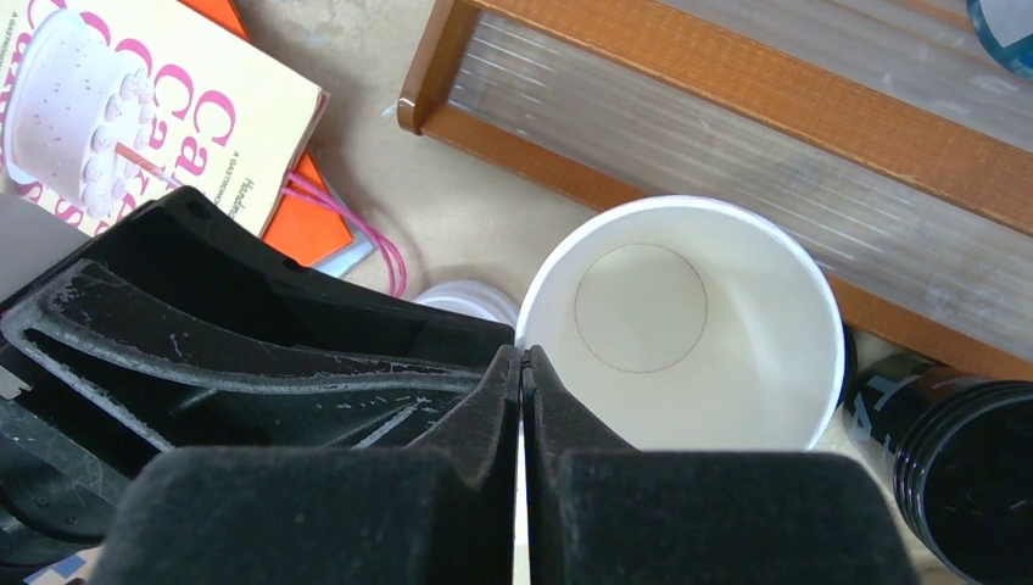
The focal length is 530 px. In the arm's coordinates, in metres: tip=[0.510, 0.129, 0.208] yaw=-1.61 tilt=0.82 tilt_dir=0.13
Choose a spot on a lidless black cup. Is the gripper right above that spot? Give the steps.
Lidless black cup: at (937, 421)
Spot straight below the gripper: (575, 298)
Offset right in the picture ~ 0.163 m
Offset up in the picture ~ -0.042 m
Picture right, in the arm's axes = (cos(yaw), sin(yaw)) = (cos(-1.61), sin(-1.61)) = (-0.039, -0.999)
Picture up, in the arm's axes = (-sin(yaw), cos(yaw)) = (0.999, -0.039)
Move = offset right * picture right + offset up * picture up = 0.163 * (-0.039, -0.999) + (-0.042) * (0.999, -0.039) = (-0.048, -0.161) m
New position = tip + move = (0.510, 0.129) + (-0.048, -0.161) = (0.462, -0.032) m
Length of the move = sqrt((-0.048)**2 + (-0.161)**2) = 0.168 m
Lined up (within 0.02 m)? 0.168 >= 0.02, so no
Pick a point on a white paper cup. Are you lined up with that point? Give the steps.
White paper cup: at (679, 313)
Spot straight below the gripper: (575, 298)
Offset right in the picture ~ 0.051 m
Offset up in the picture ~ 0.005 m, after correcting for the viewing angle (in raw pixels, the point is below the landing spot)
Picture right, in the arm's axes = (cos(yaw), sin(yaw)) = (cos(-1.61), sin(-1.61)) = (-0.039, -0.999)
Picture up, in the arm's axes = (-sin(yaw), cos(yaw)) = (0.999, -0.039)
Move = offset right * picture right + offset up * picture up = 0.051 * (-0.039, -0.999) + 0.005 * (0.999, -0.039) = (0.003, -0.051) m
New position = tip + move = (0.510, 0.129) + (0.003, -0.051) = (0.513, 0.078) m
Length of the move = sqrt(0.003**2 + (-0.051)**2) = 0.051 m
Lined up (within 0.02 m)? 0.051 >= 0.02, so no
